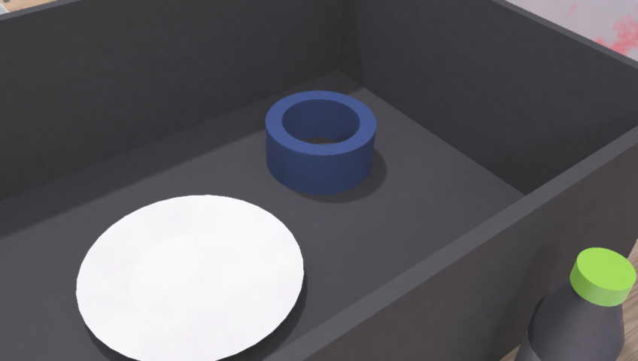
<question>what is distance of the plate at (189, 279) to the camera
Answer in metres. Answer in a sentence.</question>
<answer>Relative to the camera, the plate at (189, 279) sits at a depth of 0.526 m.</answer>
<question>What's the camera's distance to the point at (116, 196)? Answer in metres. Answer in a sentence.</question>
<answer>The distance between the camera and the point at (116, 196) comes out to 0.604 m.</answer>
<question>Who is nearer to the camera, the point at (379, 98) or the point at (213, 4)? Answer in a sentence.</question>
<answer>The point at (379, 98) and the point at (213, 4) differ in depth, and the closer of them is the point at (213, 4).</answer>
<question>Please tell me the depth of the point at (360, 71) as seen from the camera. Answer in metres. Answer in a sentence.</question>
<answer>The camera sees the point at (360, 71) at a depth of 0.756 m.</answer>
